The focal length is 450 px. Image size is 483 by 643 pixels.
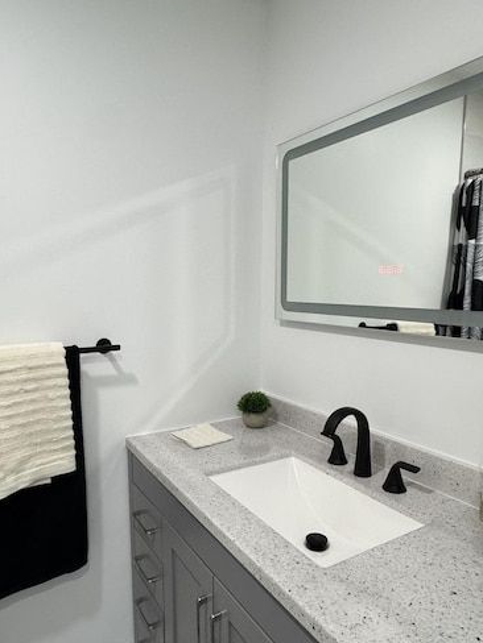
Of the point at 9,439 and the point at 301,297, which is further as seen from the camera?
the point at 301,297

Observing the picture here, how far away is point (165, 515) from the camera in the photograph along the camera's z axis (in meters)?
1.22

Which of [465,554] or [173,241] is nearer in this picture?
[465,554]

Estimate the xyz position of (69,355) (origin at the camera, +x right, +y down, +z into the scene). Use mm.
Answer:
(-513, 106, 1328)

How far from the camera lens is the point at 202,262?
160 centimetres

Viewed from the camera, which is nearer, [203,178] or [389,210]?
[389,210]

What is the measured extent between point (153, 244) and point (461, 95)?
939 mm

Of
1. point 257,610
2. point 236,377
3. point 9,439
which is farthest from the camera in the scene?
point 236,377

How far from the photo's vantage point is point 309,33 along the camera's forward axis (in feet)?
4.92

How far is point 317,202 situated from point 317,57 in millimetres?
446

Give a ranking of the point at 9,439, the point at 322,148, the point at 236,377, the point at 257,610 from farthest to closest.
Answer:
1. the point at 236,377
2. the point at 322,148
3. the point at 9,439
4. the point at 257,610

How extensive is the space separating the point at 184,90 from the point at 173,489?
126 centimetres

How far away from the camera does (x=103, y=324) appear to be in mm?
1437

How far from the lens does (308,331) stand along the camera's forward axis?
1.56m

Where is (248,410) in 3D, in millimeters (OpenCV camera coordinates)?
(24, 324, 1599)

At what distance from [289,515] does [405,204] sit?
2.94ft

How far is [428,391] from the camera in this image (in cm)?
118

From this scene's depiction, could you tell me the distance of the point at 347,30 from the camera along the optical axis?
1.36m

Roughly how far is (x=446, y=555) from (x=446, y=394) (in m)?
0.39

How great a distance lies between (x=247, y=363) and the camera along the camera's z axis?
1752 mm

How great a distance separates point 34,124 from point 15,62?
0.16m

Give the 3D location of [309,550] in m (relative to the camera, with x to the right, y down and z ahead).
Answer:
(0.16, 0.54, 1.03)

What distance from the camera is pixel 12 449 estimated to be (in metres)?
1.20
